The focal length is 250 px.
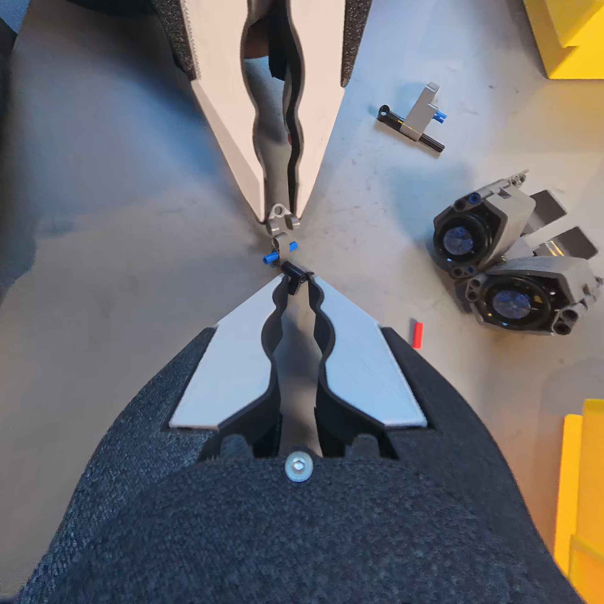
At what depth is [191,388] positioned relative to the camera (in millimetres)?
72

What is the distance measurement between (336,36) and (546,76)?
8.66 inches

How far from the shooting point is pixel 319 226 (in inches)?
6.68

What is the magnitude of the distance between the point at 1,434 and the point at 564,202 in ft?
1.24

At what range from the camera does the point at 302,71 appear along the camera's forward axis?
0.367ft

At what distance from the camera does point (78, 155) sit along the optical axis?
171 millimetres

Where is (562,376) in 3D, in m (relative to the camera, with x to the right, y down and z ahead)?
(0.161, 0.046, 0.157)

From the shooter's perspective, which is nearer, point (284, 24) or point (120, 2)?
point (284, 24)

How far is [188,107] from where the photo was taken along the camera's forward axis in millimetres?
183

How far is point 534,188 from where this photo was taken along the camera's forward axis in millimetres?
184

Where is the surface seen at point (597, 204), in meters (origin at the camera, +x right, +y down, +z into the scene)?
(0.215, -0.070, 0.184)

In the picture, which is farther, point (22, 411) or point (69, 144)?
point (69, 144)

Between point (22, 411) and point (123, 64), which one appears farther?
point (123, 64)

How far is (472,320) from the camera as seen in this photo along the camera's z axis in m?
0.16

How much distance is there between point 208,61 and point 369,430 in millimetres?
144

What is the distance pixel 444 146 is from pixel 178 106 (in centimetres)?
19.4

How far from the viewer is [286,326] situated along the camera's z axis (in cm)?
15.5
